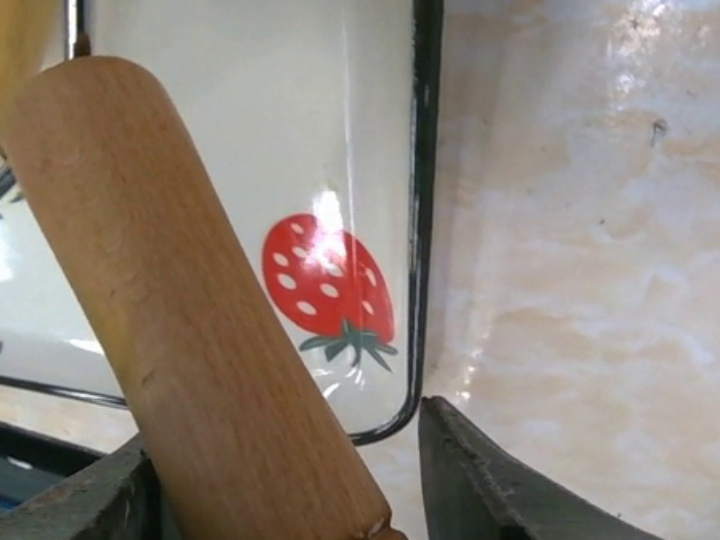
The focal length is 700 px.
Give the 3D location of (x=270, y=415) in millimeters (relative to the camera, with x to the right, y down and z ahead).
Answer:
(-13, 21, 100)

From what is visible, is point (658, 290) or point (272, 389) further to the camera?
point (658, 290)

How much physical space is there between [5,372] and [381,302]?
0.175 meters

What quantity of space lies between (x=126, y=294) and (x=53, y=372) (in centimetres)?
20.7

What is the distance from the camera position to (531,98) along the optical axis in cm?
16.1

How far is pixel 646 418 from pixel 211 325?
0.590 ft

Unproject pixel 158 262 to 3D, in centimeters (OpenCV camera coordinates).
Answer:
(-3.0, -0.1, 10.3)

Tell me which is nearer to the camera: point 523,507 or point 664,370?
point 523,507

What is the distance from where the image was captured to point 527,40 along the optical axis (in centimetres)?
15.2

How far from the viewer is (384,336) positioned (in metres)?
0.228

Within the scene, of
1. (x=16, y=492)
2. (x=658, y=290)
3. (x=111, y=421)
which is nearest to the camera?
(x=658, y=290)

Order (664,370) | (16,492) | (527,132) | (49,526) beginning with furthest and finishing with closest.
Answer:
(16,492) → (664,370) → (527,132) → (49,526)

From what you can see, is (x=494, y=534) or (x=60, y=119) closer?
(x=494, y=534)

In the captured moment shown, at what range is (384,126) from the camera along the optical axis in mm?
173

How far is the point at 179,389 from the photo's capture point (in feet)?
0.326

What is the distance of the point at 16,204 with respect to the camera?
221mm

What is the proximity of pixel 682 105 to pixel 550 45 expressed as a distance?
0.104ft

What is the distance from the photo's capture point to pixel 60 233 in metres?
0.107

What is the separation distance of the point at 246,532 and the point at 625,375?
0.159m

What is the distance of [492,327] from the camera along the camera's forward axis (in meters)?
0.216

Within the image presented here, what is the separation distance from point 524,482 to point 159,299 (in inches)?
2.30

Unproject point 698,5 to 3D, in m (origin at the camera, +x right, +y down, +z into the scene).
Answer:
(0.066, -0.051, 0.140)

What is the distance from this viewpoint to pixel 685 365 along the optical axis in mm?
211
